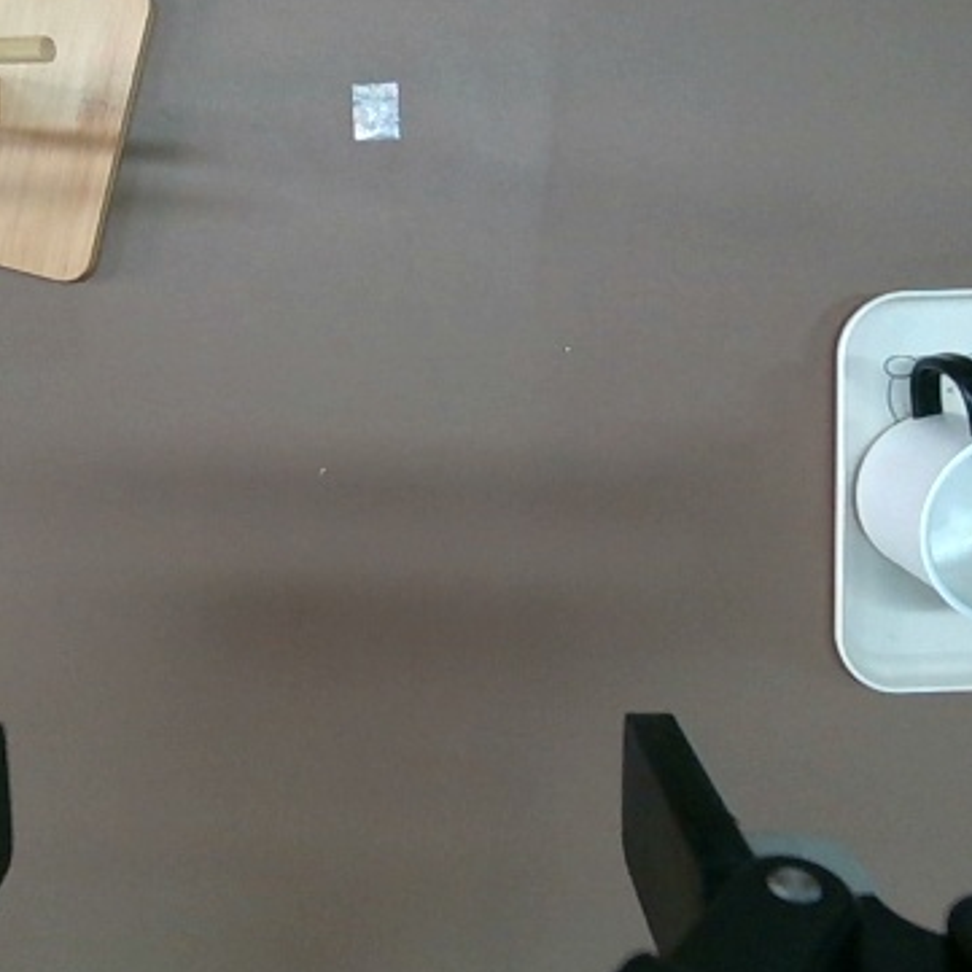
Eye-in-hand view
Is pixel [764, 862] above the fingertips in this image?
no
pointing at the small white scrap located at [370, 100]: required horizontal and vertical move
right: 0.0 cm / up: 15.8 cm
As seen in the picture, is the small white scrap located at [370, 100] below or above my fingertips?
above
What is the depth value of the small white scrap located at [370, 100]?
approx. 54.8 cm
